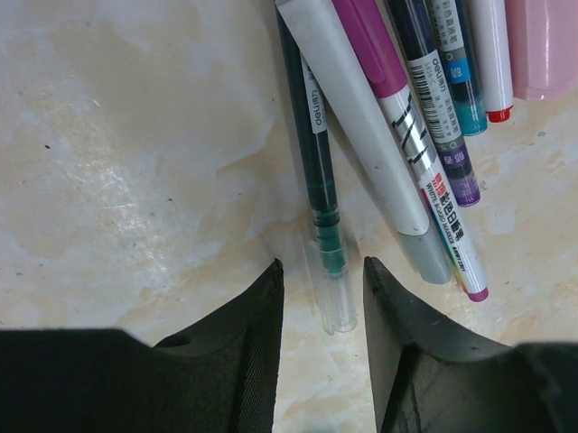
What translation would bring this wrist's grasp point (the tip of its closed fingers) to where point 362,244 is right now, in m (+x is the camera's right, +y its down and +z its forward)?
(0.015, -0.008, 0.004)

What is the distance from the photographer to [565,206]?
0.153 m

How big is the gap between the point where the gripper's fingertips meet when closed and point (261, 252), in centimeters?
2.5

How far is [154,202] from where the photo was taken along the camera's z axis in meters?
0.137

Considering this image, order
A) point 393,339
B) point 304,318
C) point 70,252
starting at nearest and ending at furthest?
point 393,339
point 70,252
point 304,318

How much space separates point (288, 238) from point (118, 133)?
6.7 centimetres

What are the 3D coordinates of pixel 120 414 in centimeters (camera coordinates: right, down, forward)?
(-1.4, 1.7, 3.4)

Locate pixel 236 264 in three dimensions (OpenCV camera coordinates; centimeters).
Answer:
(-2.0, 1.8, 15.1)

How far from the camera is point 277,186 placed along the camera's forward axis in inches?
5.44

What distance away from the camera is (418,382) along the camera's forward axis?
6.3cm

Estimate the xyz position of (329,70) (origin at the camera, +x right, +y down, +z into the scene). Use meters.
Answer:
(0.011, -0.041, 0.108)

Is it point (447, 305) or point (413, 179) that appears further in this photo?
point (447, 305)

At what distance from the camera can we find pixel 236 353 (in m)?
0.067

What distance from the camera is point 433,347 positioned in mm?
66

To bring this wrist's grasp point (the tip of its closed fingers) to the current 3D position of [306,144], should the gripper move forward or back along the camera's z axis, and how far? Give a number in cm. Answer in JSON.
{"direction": "back", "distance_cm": 2.4}

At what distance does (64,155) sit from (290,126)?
2.79 inches

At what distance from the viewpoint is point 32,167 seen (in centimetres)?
12.8

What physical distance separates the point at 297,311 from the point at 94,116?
0.336ft

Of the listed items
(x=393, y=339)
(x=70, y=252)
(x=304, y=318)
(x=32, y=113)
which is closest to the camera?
(x=393, y=339)

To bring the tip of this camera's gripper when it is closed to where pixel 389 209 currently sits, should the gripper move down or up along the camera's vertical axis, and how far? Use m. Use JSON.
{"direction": "up", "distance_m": 0.022}

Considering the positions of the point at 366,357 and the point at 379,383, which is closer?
the point at 379,383

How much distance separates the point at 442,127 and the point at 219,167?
7.5 centimetres

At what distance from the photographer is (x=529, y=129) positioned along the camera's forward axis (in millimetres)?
137

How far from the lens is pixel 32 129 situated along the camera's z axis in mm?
123

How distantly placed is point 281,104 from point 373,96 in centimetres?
3.0

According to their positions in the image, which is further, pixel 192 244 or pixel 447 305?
pixel 447 305

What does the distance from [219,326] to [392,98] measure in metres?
0.083
